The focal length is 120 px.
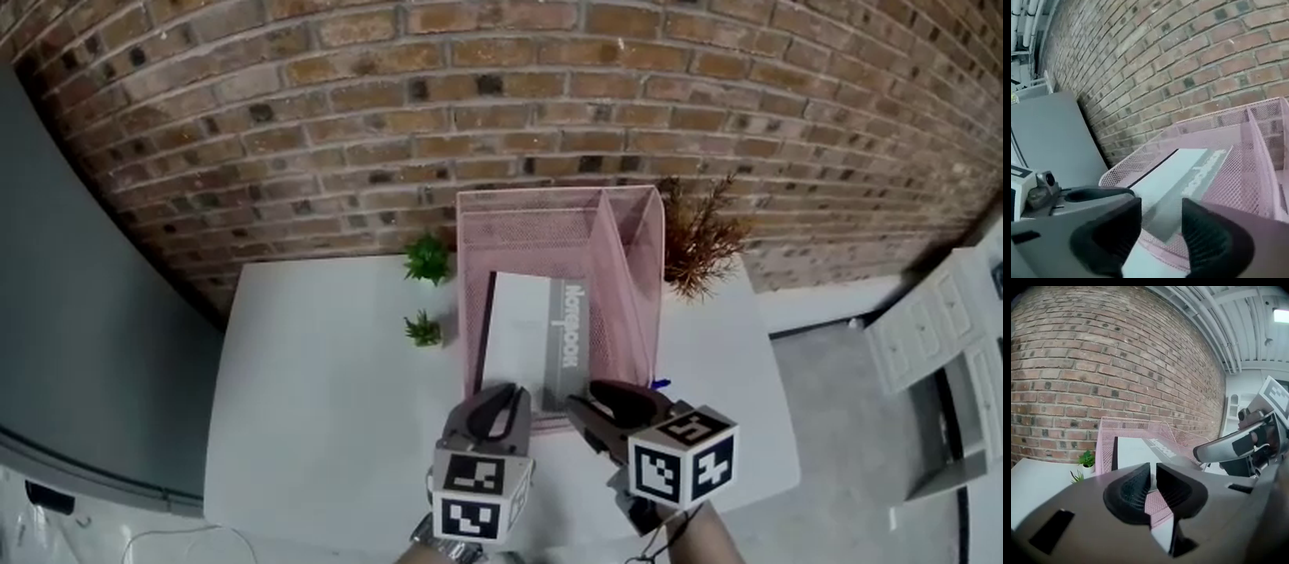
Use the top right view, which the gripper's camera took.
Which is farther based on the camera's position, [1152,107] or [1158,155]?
[1152,107]

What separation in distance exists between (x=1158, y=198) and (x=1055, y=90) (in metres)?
1.65

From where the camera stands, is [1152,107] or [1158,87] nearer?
[1158,87]

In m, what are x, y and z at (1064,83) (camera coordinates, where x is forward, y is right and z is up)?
(1.003, -0.830, 0.522)

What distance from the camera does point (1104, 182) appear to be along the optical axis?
197mm

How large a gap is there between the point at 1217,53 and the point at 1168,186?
1.357 feet

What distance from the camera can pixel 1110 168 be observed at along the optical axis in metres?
1.03

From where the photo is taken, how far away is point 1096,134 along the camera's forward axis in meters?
0.97

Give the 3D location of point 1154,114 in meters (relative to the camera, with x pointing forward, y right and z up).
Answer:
(0.561, 0.018, 0.113)

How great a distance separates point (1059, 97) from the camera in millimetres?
734

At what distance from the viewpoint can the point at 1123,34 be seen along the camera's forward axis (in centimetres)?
46.8

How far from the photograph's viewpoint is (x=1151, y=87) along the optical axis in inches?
19.98

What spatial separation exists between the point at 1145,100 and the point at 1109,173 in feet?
1.39

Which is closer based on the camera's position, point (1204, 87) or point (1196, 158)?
point (1196, 158)

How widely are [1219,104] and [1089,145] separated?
0.85m

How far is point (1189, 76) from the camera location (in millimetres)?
396

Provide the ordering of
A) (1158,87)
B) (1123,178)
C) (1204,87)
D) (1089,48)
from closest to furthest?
(1123,178) → (1204,87) → (1158,87) → (1089,48)

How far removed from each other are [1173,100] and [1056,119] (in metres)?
0.75

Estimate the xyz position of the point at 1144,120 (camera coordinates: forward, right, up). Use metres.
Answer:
(0.610, -0.029, 0.094)

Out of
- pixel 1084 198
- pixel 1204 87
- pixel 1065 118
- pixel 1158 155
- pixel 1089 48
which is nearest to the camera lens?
pixel 1084 198

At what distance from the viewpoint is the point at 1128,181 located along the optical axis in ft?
0.74

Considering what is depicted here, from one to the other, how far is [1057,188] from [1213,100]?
472 millimetres

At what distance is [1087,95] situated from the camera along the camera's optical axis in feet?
2.71
